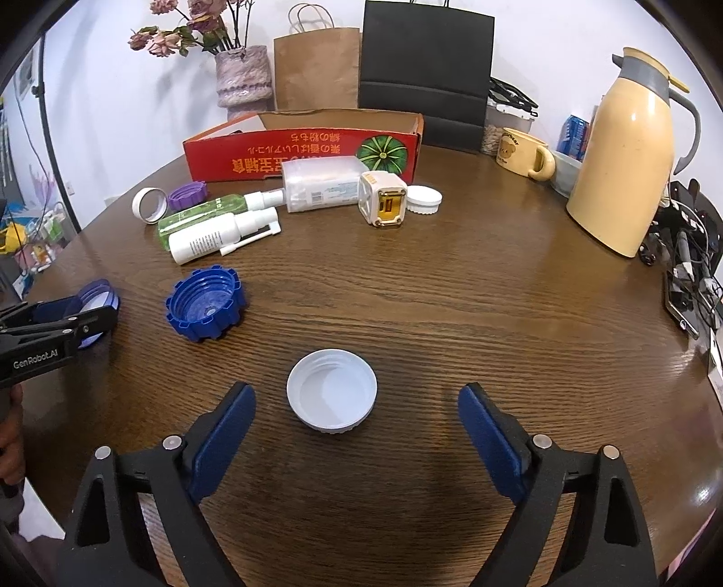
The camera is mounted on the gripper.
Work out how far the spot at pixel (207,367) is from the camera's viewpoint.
The distance between the lens and the spot at pixel (207,367) is 14 cm.
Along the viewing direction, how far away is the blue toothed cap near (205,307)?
The camera sees the blue toothed cap near (205,307) at a depth of 17 cm.
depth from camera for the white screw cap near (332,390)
The distance between the camera and the white screw cap near (332,390) comes out to 12 cm.
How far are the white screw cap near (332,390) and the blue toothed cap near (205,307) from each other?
The distance separating the white screw cap near (332,390) and the blue toothed cap near (205,307) is roughly 11 cm.
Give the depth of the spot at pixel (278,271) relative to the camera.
The distance between the lens and the spot at pixel (278,271) is 20 cm.
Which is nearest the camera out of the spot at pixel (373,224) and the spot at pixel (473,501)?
Of the spot at pixel (373,224) and the spot at pixel (473,501), nearest the camera position is the spot at pixel (473,501).
